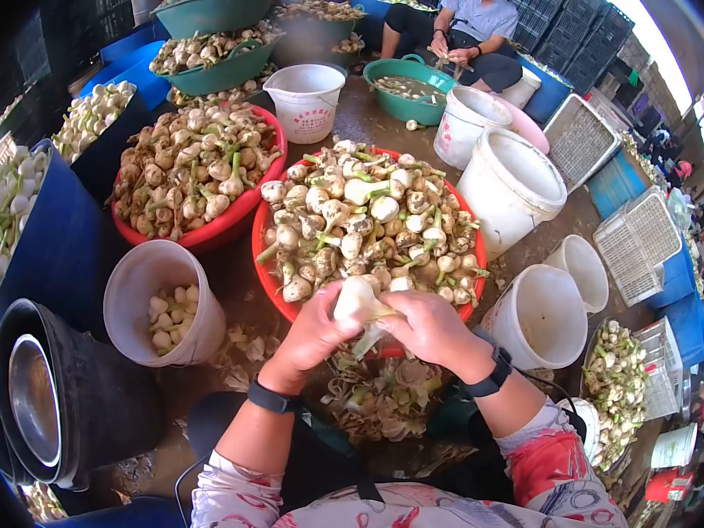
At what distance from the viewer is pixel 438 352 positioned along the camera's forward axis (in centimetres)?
26.3

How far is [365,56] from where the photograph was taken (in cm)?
157.2

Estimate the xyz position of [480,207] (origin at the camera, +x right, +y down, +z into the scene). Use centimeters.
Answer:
(36.4, -16.2, 69.9)

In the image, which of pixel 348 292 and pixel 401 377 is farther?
pixel 401 377

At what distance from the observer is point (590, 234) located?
1.147 m

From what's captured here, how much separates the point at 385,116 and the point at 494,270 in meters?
0.885

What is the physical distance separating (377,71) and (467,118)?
0.663 m

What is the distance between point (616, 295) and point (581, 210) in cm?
59.2

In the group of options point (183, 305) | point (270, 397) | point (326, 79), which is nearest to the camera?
point (270, 397)

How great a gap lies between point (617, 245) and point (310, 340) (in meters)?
1.713

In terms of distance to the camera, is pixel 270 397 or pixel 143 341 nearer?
pixel 270 397

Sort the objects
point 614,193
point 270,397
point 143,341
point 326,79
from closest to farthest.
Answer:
point 270,397, point 143,341, point 326,79, point 614,193

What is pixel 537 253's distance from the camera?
3.213 ft

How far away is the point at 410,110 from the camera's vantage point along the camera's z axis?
1114mm

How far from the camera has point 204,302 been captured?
467mm

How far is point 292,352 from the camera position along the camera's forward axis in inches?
10.67

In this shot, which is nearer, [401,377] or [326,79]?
[401,377]

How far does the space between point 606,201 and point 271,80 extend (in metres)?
2.121

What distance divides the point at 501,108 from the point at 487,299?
33.76 inches

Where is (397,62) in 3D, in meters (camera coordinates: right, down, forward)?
(0.252, -1.165, 1.238)

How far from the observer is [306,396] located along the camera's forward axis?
1.954 ft

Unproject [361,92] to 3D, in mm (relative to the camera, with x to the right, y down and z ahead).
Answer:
(45, -965, 1308)

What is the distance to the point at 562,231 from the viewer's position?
3.618ft
